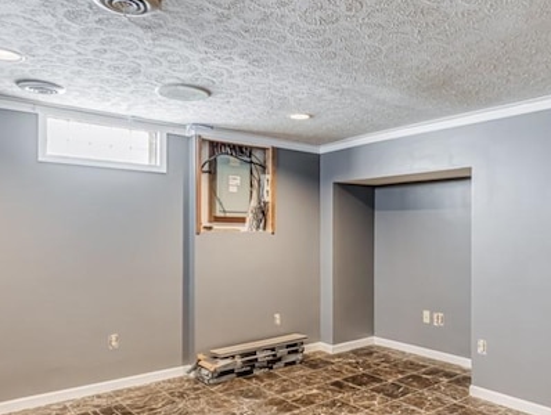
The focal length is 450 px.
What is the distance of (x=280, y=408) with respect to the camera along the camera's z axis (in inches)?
141

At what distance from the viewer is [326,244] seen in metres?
5.36

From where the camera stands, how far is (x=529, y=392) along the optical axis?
3.29 m

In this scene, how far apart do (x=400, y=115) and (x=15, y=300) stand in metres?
3.56

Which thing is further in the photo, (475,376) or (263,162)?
(263,162)

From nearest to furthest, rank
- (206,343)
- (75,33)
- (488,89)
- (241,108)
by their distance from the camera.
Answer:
1. (75,33)
2. (488,89)
3. (241,108)
4. (206,343)

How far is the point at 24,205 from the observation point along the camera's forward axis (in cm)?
385

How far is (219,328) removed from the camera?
4.66 m

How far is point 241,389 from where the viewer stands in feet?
13.3

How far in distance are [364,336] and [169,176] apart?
3.05 metres

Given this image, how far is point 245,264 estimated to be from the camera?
4863mm

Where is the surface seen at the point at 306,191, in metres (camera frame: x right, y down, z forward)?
(0.39, -0.19, 5.37)

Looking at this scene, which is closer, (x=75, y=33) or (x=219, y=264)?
(x=75, y=33)

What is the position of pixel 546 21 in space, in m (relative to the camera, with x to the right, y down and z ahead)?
(1.33, -0.92, 2.09)

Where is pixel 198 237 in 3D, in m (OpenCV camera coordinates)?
(-0.75, 0.30, 4.59)

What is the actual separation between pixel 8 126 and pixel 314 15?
9.31ft

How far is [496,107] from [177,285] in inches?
133

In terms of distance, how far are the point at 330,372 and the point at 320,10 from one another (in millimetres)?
3516

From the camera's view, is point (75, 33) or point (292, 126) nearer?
point (75, 33)

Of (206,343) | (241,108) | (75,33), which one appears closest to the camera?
(75,33)

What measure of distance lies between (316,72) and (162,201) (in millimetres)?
2233

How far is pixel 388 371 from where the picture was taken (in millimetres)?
4437

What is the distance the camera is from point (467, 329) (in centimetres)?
458
